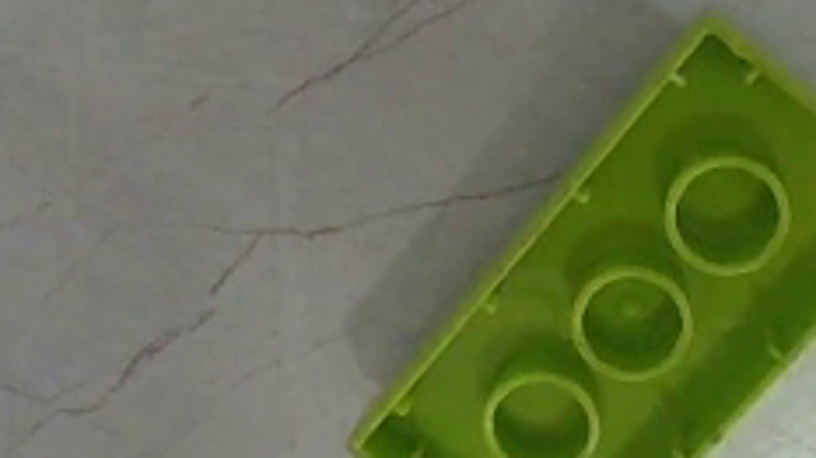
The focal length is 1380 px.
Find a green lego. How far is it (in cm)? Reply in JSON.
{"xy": [733, 208], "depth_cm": 14.9}
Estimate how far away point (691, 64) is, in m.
0.15
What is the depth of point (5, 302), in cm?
17.1
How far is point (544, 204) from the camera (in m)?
0.16
